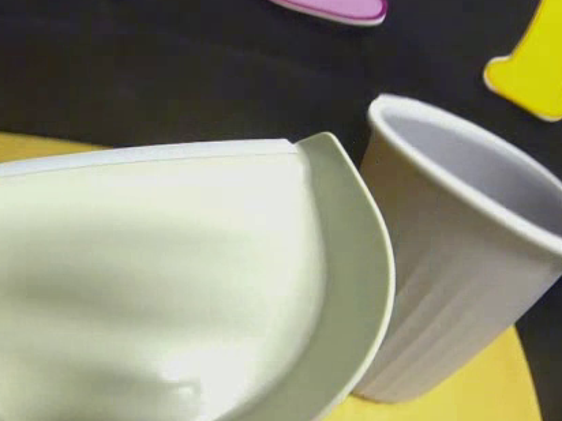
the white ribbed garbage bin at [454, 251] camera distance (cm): 26
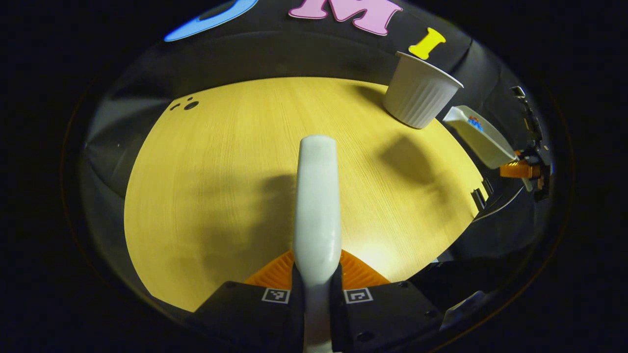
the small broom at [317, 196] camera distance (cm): 12
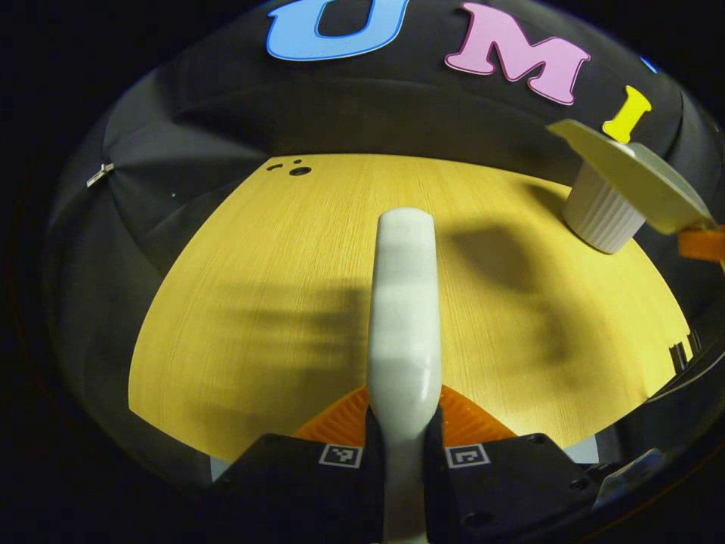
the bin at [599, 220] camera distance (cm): 28
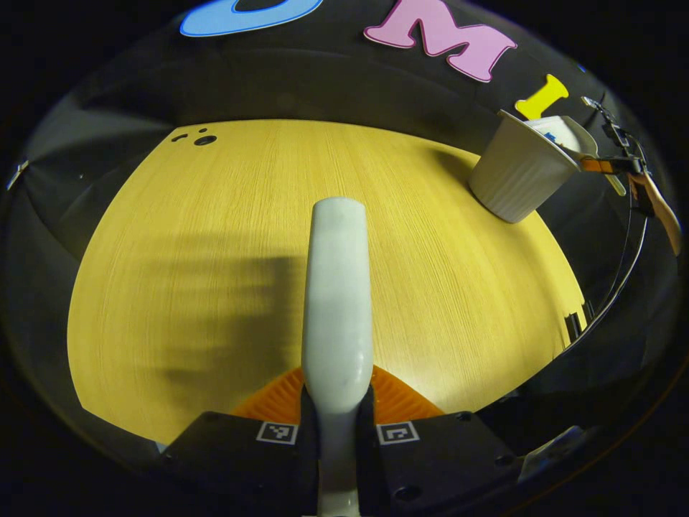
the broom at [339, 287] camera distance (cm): 12
